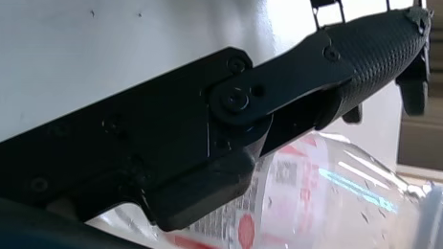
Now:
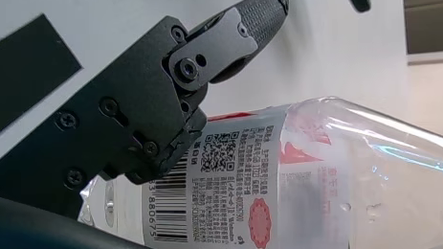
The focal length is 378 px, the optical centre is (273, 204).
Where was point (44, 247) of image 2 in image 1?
on the gripper
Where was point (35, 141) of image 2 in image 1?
on the gripper
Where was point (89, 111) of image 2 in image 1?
on the gripper
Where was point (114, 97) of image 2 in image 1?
on the gripper
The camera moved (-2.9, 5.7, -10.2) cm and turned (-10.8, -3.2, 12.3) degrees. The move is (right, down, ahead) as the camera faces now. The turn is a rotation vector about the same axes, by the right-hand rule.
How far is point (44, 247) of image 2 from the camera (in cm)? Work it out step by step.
Same point in image 1: it moves with the camera, so can't triangulate
Depth by eye ≈ 5.1 cm
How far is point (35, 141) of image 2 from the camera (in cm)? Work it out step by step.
Same point in image 1: it moves with the camera, so can't triangulate
Depth by eye ≈ 6.7 cm
